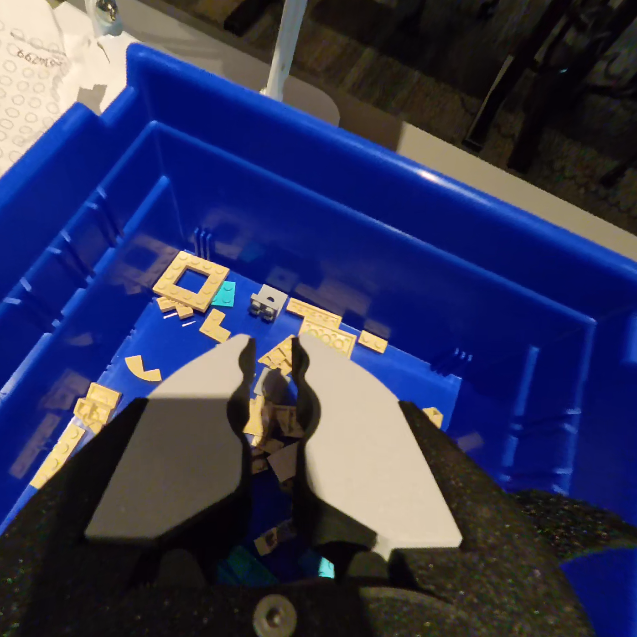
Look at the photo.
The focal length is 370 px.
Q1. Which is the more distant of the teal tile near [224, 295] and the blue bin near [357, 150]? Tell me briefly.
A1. I think the teal tile.

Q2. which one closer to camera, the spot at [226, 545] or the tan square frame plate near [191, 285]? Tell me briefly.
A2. Pretty sure it's the spot at [226, 545].

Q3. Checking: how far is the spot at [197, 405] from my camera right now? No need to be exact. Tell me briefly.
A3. Close to 0.09 metres.

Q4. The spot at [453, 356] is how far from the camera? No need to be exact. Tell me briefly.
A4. The spot at [453, 356] sits about 0.21 metres away.

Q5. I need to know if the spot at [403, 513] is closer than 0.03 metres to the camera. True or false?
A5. False

